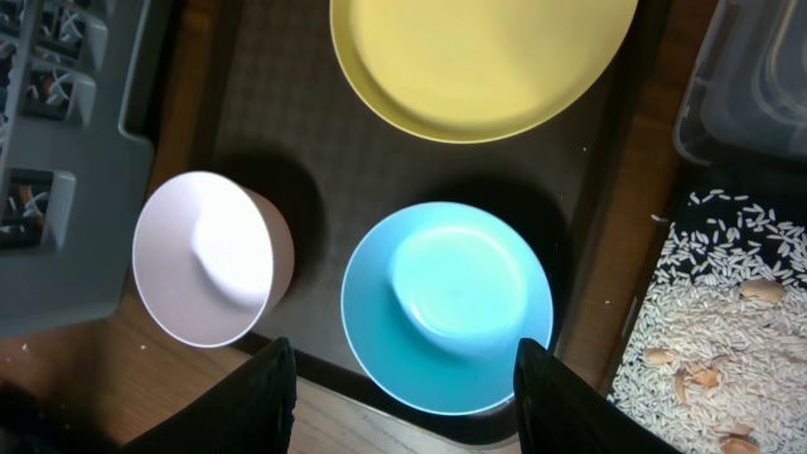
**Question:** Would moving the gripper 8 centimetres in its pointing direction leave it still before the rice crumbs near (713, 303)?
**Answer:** yes

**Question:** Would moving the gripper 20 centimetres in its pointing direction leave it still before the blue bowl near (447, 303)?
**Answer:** no

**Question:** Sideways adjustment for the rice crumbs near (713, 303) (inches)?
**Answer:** right: 7 inches

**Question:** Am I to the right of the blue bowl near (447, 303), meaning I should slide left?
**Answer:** no

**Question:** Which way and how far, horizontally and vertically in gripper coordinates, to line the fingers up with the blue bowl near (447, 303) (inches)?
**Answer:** right: 1 inch; down: 3 inches

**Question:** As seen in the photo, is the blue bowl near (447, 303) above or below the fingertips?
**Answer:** above

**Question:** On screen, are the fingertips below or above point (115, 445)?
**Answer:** above

